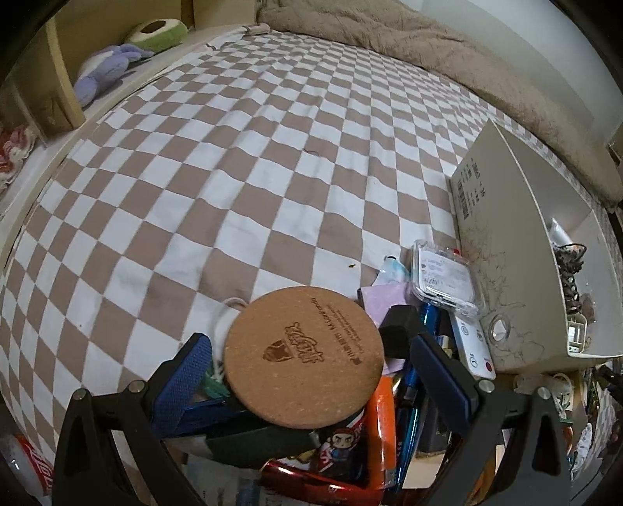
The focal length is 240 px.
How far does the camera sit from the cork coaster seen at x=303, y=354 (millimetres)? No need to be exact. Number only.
138

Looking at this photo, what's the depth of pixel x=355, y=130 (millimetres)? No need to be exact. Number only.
302

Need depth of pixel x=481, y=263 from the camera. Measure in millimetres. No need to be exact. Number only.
194

